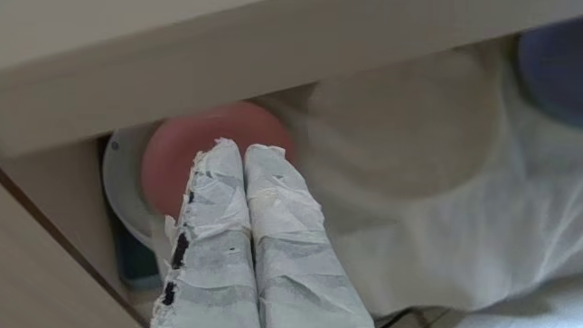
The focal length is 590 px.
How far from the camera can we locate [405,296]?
2.837 ft

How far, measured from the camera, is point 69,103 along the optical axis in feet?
1.195

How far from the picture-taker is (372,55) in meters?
0.428

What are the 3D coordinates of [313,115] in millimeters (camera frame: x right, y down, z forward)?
(25, -64, 803)

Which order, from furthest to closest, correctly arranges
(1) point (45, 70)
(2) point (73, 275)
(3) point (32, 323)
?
(3) point (32, 323), (2) point (73, 275), (1) point (45, 70)

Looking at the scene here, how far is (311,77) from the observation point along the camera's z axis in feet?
1.406

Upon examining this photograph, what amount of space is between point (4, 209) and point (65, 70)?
0.513 ft

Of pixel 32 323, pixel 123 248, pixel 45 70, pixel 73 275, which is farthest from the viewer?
pixel 123 248

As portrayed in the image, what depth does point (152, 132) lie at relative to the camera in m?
0.768

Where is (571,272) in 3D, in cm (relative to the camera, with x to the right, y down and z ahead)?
(46.3, 18.5, 106.4)

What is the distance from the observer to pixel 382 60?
1.443ft

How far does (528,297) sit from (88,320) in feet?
2.690

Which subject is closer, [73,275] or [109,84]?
[109,84]

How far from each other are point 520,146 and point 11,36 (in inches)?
24.99

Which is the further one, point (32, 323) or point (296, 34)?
point (32, 323)

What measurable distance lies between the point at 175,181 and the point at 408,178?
0.956ft

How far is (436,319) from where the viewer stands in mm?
1130

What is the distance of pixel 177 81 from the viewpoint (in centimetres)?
38.2

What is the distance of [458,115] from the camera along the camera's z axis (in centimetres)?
79.6

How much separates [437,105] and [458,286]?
10.15 inches

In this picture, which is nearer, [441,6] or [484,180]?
[441,6]

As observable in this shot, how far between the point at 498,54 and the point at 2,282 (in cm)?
66.9

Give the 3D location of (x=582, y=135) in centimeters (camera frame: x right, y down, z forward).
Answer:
(34.5, -3.2, 77.7)
